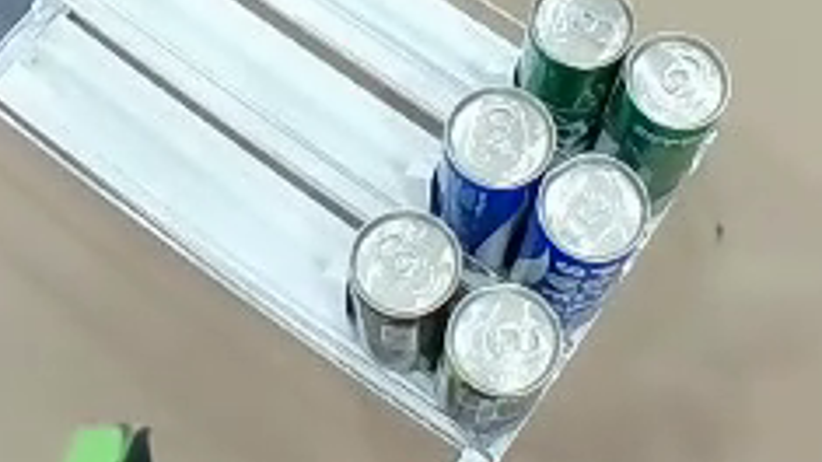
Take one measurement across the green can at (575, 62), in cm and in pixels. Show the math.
Physical size ≈ 4.5 cm
Opposite edges: (526, 45), (615, 77)
Size in the image = √((615 - 526)² + (77 - 45)²) = 95 px
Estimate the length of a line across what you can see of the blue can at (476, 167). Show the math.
Physical size ≈ 4.5 cm
Opposite edges: (442, 153), (533, 190)
Size in the image = √((533 - 442)² + (190 - 153)²) = 98 px
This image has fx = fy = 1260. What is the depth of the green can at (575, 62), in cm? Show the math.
Distance = focal length · physical size / size in the image = 1260 · 4.5 / 95 = 59.7 cm
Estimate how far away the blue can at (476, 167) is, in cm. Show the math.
Distance = focal length · physical size / size in the image = 1260 · 4.5 / 98 = 57.9 cm
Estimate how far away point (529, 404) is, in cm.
62.8
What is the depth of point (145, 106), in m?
0.712
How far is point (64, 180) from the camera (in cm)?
69.3
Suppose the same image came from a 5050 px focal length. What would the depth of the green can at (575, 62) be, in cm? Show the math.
Distance = focal length · physical size / size in the image = 5050 · 4.5 / 95 = 239.2 cm
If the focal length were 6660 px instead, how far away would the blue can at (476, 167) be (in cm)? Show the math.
Distance = focal length · physical size / size in the image = 6660 · 4.5 / 98 = 305.8 cm
